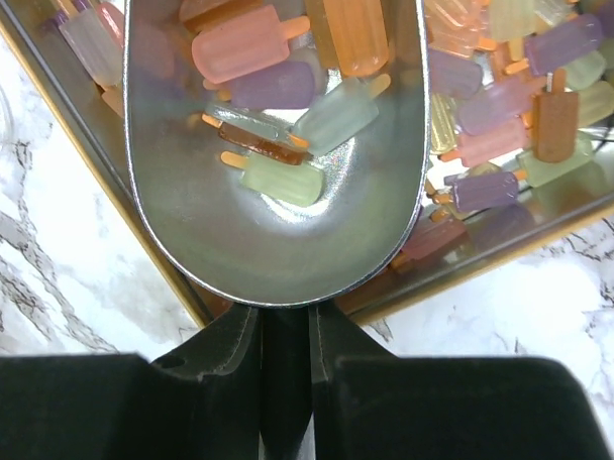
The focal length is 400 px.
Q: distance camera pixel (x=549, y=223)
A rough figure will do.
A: 14 centimeters
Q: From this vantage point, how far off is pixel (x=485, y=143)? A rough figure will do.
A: 17 centimeters
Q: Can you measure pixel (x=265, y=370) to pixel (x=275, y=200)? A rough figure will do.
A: 6 centimeters
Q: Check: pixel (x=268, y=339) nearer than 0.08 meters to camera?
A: No
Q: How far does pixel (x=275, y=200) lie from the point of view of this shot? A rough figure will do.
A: 14 centimeters
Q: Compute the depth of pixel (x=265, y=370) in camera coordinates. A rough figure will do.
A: 11 centimeters
